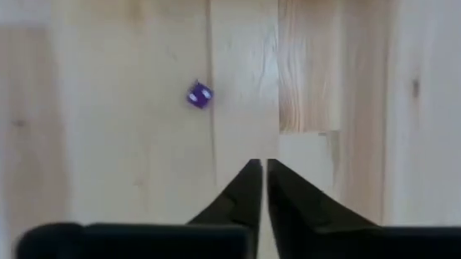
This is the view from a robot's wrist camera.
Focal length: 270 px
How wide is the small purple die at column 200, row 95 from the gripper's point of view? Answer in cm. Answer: Roughly 1.3 centimeters.
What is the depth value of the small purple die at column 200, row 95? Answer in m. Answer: Roughly 0.161 meters.
